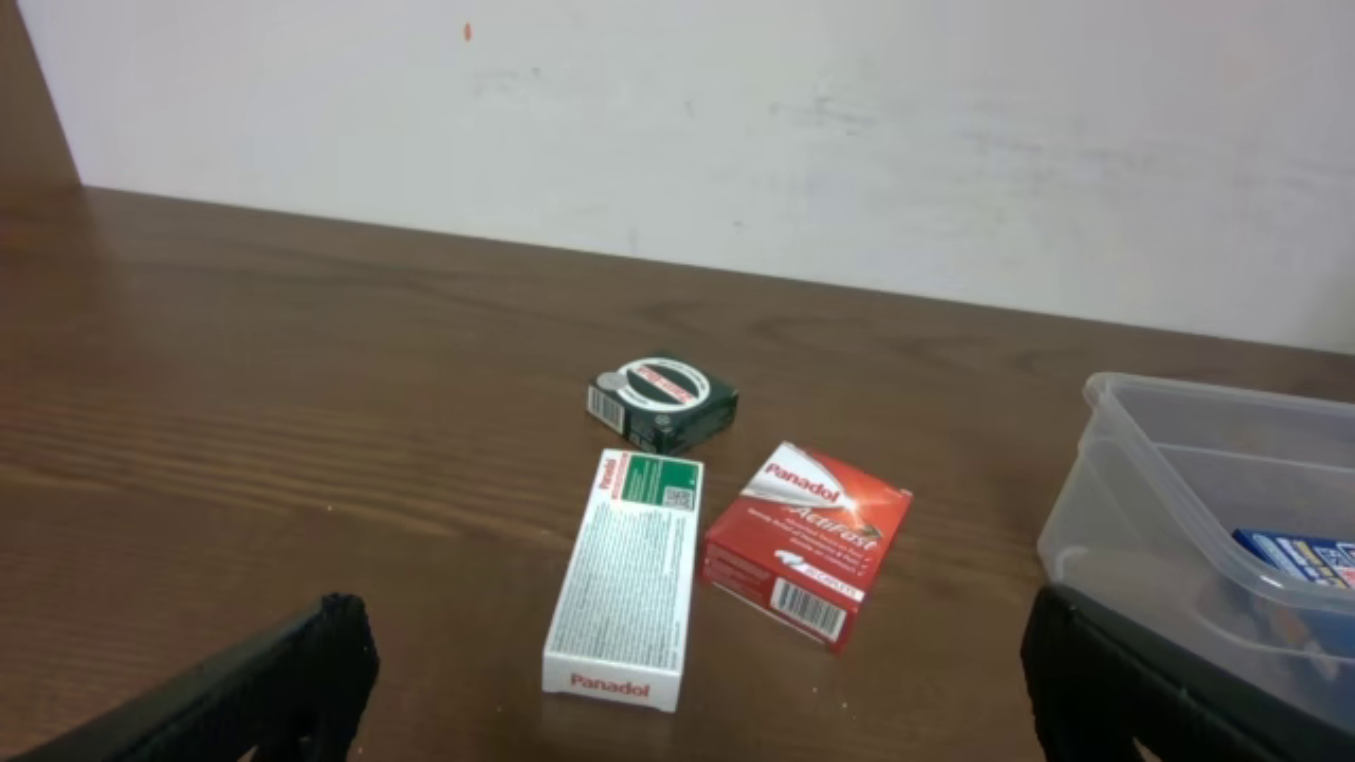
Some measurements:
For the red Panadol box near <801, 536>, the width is 6.7 centimeters.
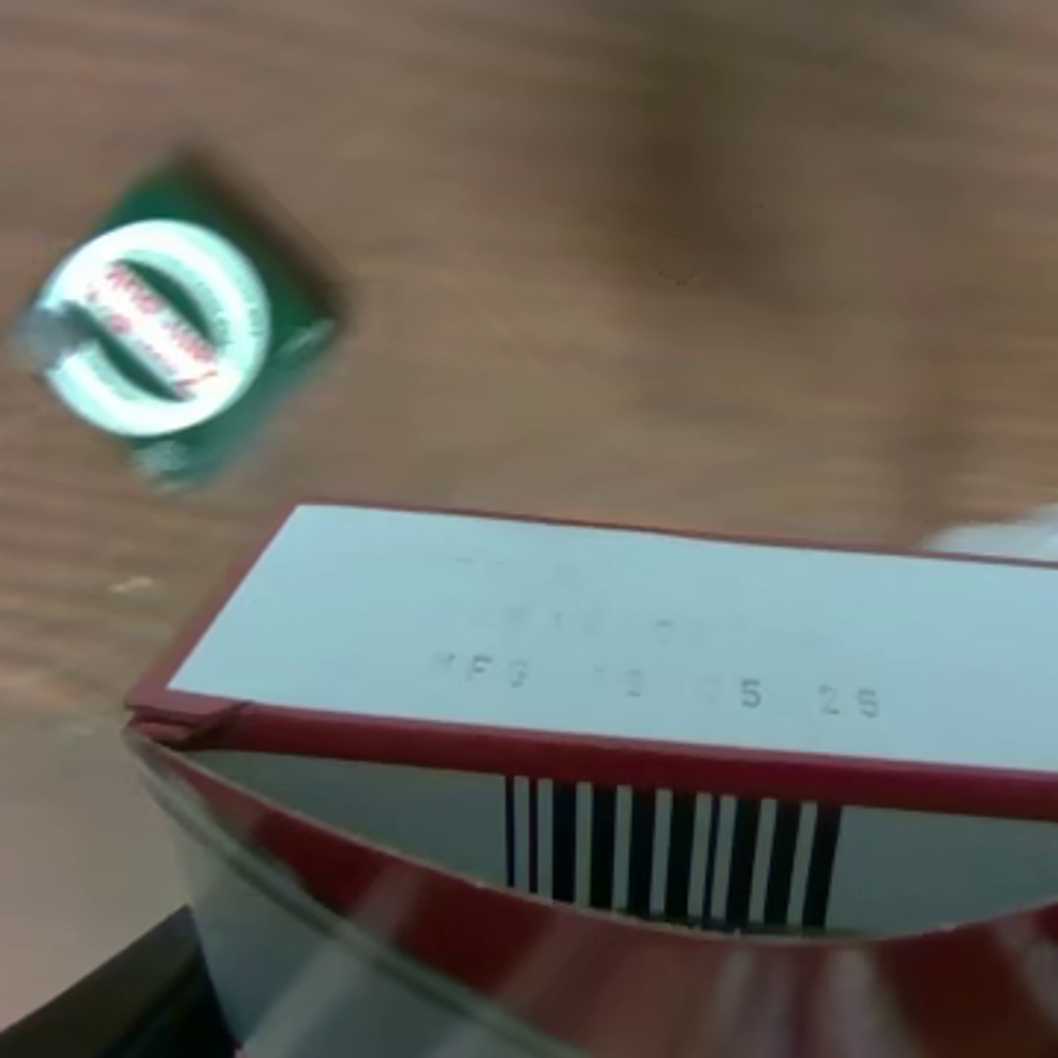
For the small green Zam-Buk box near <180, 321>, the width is 7.6 centimeters.
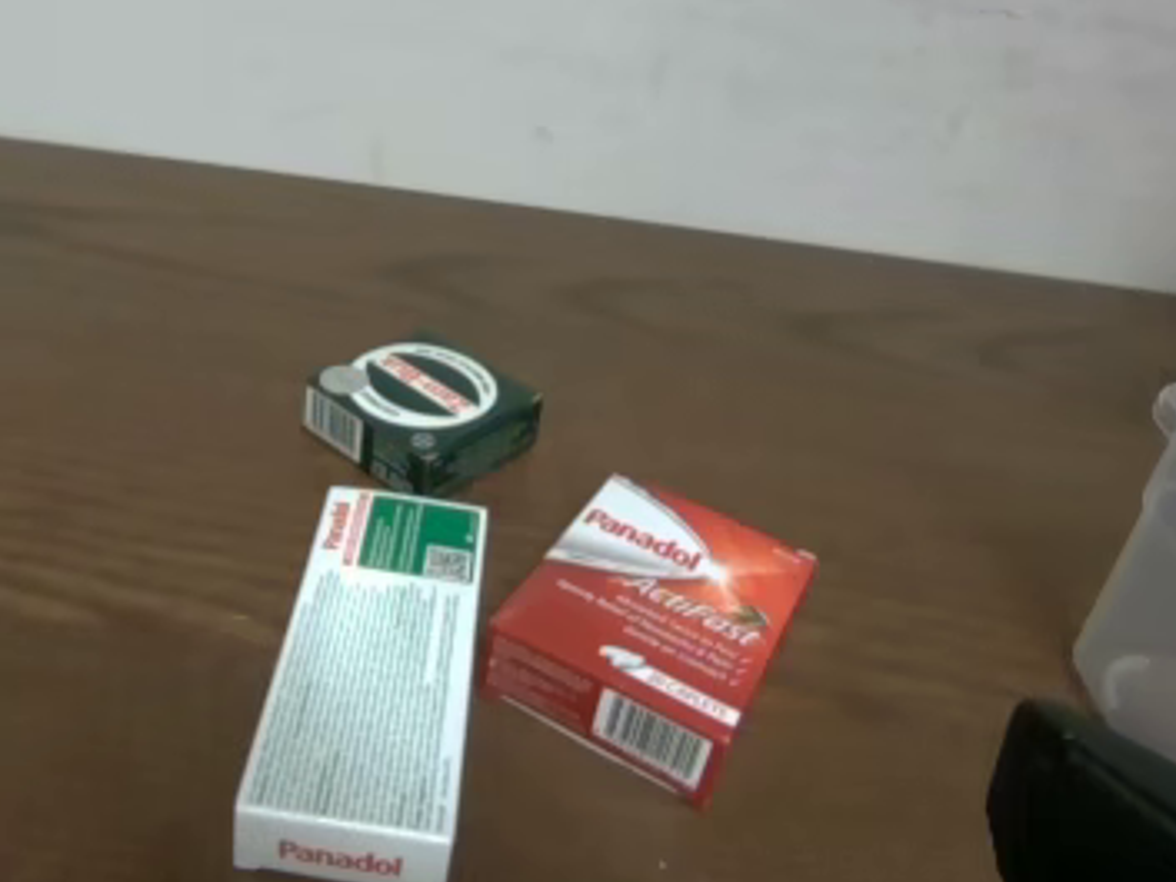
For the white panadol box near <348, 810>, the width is 5.0 centimeters.
